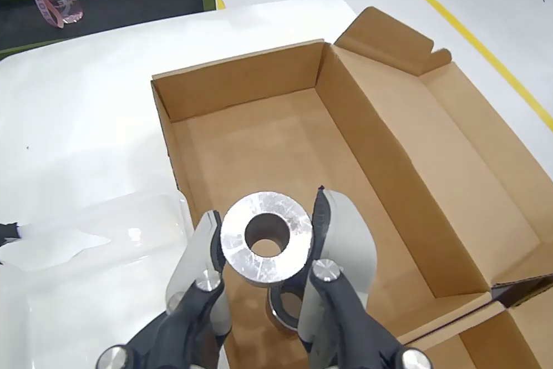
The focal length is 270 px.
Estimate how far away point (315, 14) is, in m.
0.433
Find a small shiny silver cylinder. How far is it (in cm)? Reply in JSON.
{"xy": [271, 216], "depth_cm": 11.7}
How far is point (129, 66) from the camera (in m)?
0.370
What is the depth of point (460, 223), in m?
0.226
